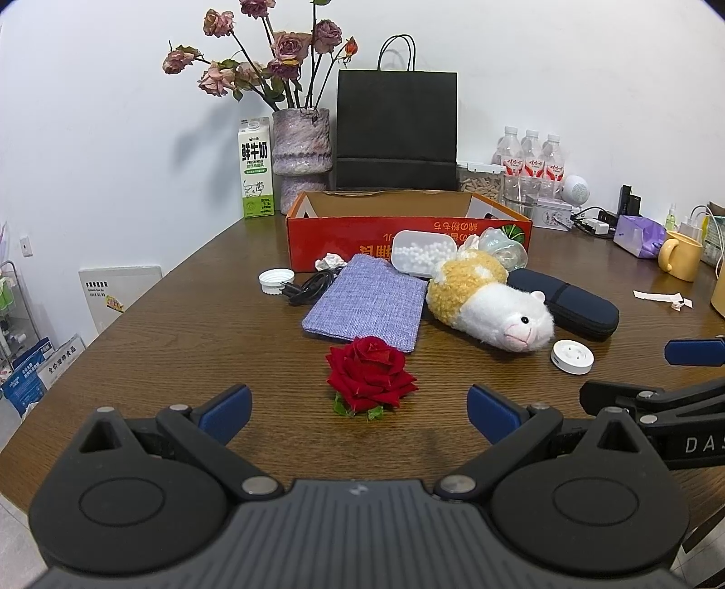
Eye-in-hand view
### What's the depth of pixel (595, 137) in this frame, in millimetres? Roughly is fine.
About 678 mm from the camera.

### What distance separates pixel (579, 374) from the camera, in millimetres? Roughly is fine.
Around 238 mm.

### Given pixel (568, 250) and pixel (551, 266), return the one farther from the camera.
Pixel (568, 250), by depth.

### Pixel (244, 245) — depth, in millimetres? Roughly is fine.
It's roughly 549 mm from the lens.

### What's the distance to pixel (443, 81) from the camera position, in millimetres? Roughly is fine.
About 574 mm from the camera.

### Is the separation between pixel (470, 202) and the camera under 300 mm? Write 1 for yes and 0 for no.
0

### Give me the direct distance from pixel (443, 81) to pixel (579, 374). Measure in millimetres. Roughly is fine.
The distance is about 617 mm.

